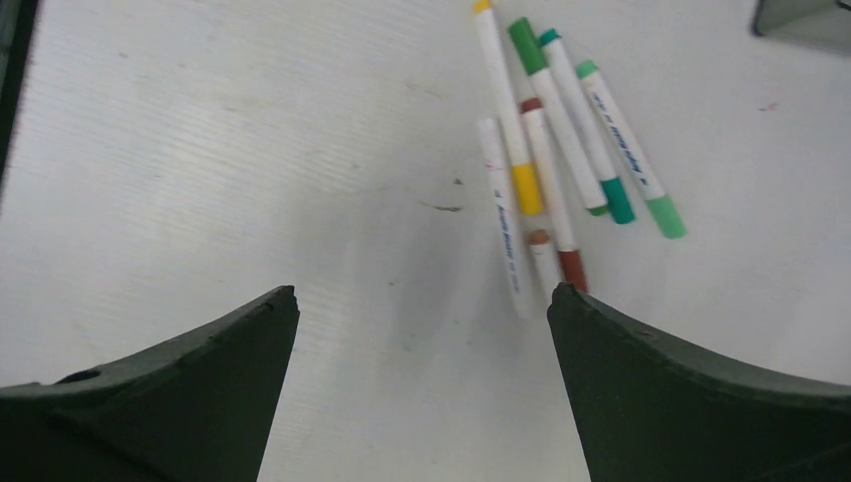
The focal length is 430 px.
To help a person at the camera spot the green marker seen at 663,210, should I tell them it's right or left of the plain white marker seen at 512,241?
Right.
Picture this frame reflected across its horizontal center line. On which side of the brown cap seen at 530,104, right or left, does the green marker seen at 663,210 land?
Right.
